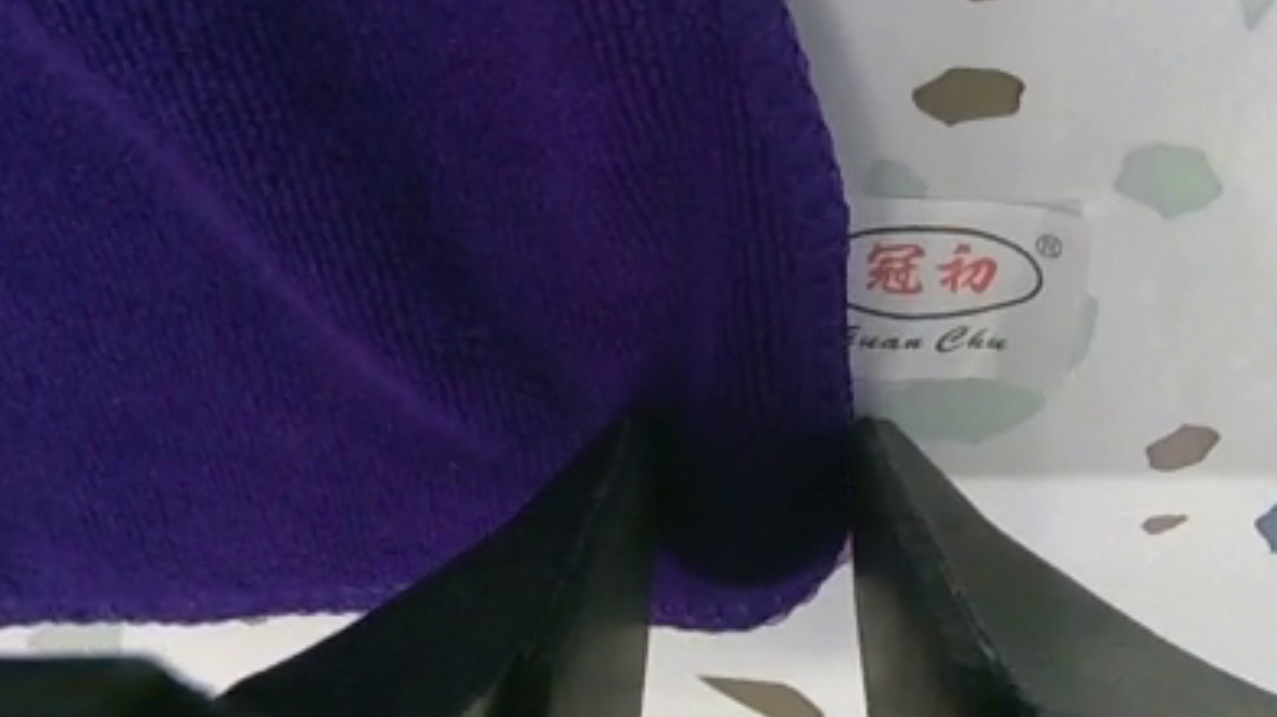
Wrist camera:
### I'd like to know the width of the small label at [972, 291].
Something like 2.5 centimeters.

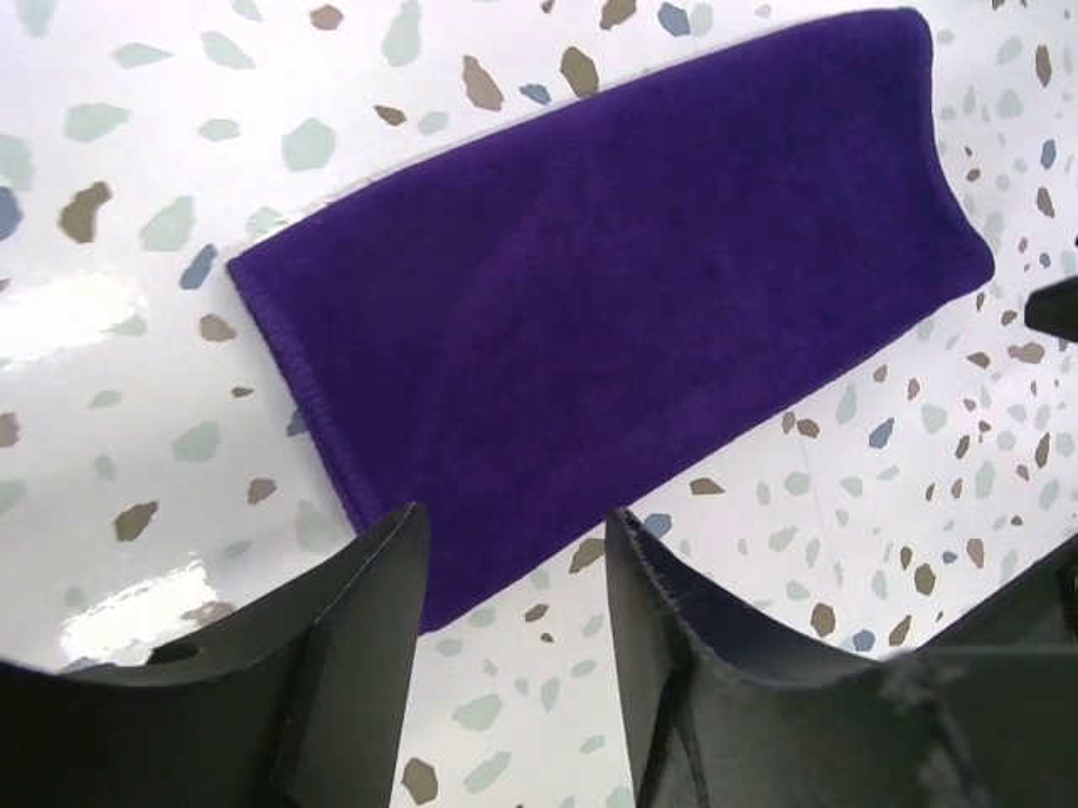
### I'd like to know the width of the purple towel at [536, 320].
Something like 15.0 centimeters.

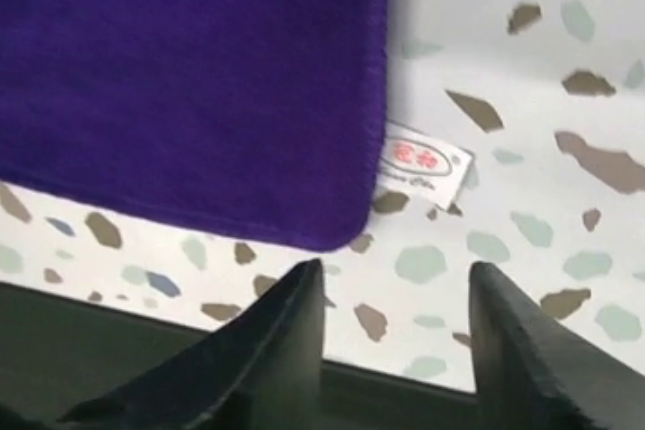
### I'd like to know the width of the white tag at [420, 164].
Something like 2.6 centimeters.

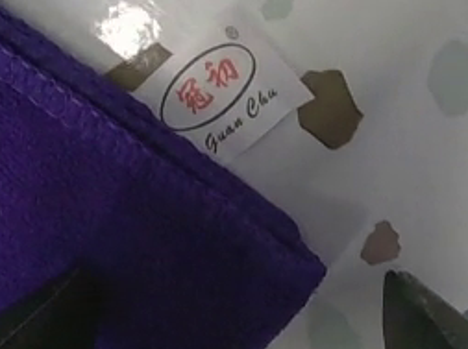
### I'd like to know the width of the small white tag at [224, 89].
Something like 2.6 centimeters.

